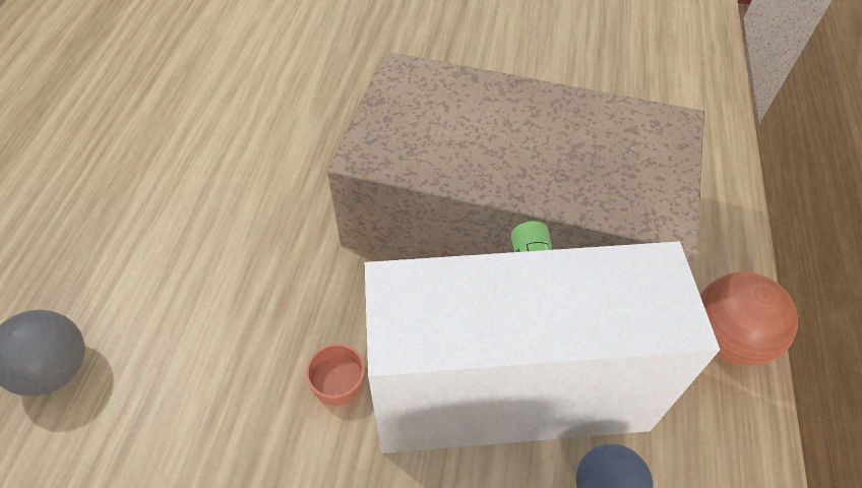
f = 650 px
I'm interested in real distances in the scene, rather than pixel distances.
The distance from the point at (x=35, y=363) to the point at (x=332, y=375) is 16 cm.
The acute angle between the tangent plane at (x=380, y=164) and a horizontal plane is 0°.
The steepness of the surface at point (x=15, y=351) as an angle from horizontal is 24°.
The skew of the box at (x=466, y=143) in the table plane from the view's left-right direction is 15°.
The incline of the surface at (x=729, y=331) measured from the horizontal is 62°.
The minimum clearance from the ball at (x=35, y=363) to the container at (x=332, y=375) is 13 cm.
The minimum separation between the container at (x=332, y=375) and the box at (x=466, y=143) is 8 cm.
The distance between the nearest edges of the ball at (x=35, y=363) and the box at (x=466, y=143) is 17 cm.
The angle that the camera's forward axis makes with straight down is 35°.
